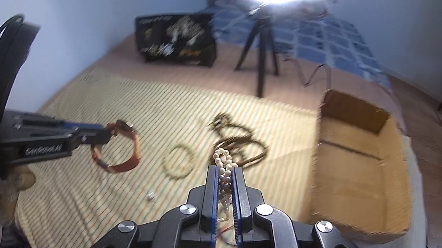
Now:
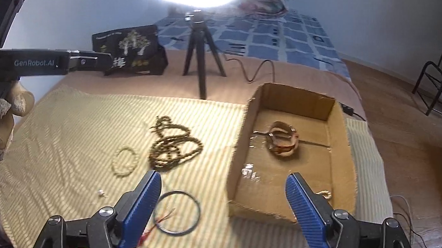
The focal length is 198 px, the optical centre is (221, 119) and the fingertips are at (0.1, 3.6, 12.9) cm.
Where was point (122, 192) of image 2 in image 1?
[178, 196]
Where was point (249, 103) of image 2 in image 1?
[320, 109]
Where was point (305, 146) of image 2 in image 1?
[362, 157]
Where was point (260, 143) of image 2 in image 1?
[324, 151]
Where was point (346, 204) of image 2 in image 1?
[401, 217]
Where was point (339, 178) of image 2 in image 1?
[393, 191]
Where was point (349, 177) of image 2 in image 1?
[403, 191]
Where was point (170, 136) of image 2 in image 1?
[231, 136]
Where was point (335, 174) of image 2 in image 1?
[389, 187]
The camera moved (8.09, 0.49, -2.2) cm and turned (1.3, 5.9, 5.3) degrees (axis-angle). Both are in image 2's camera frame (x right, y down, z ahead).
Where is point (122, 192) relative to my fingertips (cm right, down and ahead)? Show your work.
Same point in image 1: (178, 196)
Lens distortion: too large to triangulate
Depth by eye ~ 27.3 cm
Right of the camera ~ -15.8 cm
Down from the camera ~ 11.8 cm
From the fingertips = (right, down, depth) - fingertips = (-15.8, 11.8, 27.3) - (0.1, 3.6, 12.9) = (-15.9, 8.2, 14.4) cm
Would closing now pinch that exact spot? no
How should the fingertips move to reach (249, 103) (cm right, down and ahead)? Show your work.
Same point in image 1: (320, 109)
Lens distortion: too large to triangulate
Depth by eye ~ 34.0 cm
Right of the camera ~ 5.0 cm
Down from the camera ~ -2.7 cm
From the fingertips = (right, down, depth) - fingertips = (5.0, -2.7, 34.0) - (0.1, 3.6, 12.9) = (4.9, -6.3, 21.1) cm
Would closing now pinch that exact spot? no
